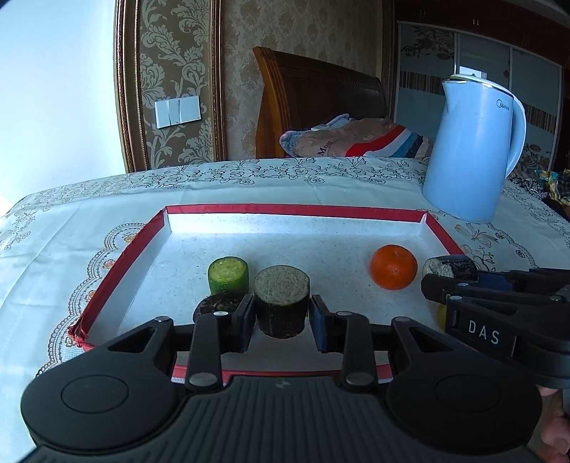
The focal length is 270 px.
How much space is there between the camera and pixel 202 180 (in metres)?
0.456

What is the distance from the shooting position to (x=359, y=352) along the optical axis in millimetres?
72

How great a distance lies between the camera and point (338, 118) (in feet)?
4.788

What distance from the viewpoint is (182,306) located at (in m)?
0.209

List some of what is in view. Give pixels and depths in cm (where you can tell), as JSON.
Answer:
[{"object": "orange mandarin", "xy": [394, 266], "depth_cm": 21.5}, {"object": "dark-skinned cut stub", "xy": [281, 303], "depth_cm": 13.4}, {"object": "wooden headboard", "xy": [321, 99], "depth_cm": 133.0}, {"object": "folded blanket", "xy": [356, 140]}, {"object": "red tray", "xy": [118, 263], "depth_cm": 20.3}]

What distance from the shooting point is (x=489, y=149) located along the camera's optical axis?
0.303 meters

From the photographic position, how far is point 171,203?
37.1 centimetres

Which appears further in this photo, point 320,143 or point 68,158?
point 320,143

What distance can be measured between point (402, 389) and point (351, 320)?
43mm

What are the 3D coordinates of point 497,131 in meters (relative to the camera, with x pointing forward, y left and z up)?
(0.286, -0.332, 0.163)

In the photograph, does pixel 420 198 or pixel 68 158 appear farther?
pixel 68 158

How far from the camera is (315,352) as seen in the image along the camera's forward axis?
6.91 inches

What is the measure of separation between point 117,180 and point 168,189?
0.167 m

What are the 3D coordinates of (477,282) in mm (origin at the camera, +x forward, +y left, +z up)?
(151, -140, -32)

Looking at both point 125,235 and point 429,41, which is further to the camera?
point 429,41

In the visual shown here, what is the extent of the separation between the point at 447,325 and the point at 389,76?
10.399ft

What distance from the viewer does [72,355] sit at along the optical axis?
0.150m

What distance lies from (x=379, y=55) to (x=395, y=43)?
84.6 cm
